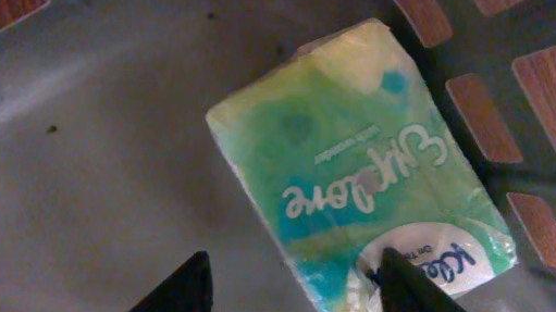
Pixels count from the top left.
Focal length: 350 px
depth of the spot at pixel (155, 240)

I'd say 11.8 centimetres.

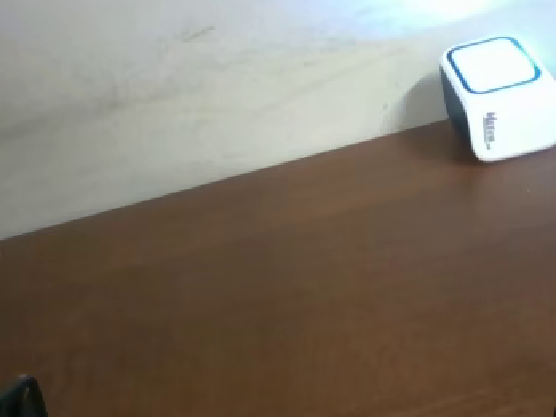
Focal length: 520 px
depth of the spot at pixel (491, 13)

I'd say 57.1 centimetres.

